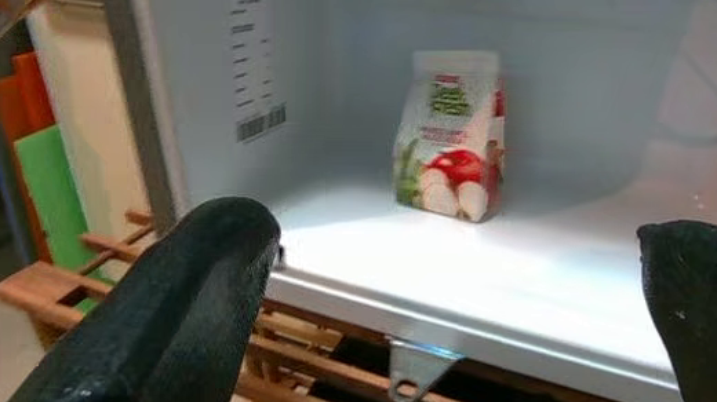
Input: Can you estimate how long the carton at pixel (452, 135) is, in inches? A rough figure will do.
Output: 5 in
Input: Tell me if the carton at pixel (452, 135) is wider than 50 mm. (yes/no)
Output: Yes
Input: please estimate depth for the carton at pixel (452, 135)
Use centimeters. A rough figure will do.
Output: 40 cm
